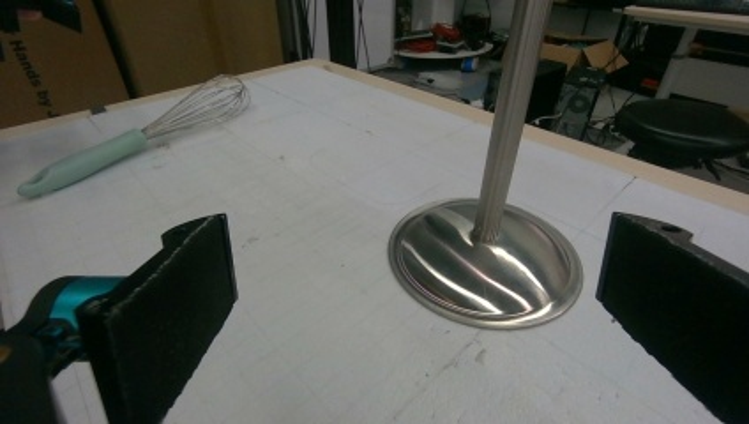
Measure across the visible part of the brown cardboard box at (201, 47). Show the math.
Real size ≈ 76.9 cm
Opposite edges: (113, 47), (279, 47)
Size in the image = 279 − 113 = 166 px
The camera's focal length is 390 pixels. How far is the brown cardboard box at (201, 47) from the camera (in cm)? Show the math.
Distance from the camera = focal length × real size ÷ size in the image = 390 × 76.9 ÷ 166 = 180.7 cm
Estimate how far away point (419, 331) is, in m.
0.24
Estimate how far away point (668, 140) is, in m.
0.97
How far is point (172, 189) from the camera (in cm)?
39.0
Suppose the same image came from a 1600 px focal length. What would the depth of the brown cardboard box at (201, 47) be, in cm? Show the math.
Distance from the camera = focal length × real size ÷ size in the image = 1600 × 76.9 ÷ 166 = 741.2 cm
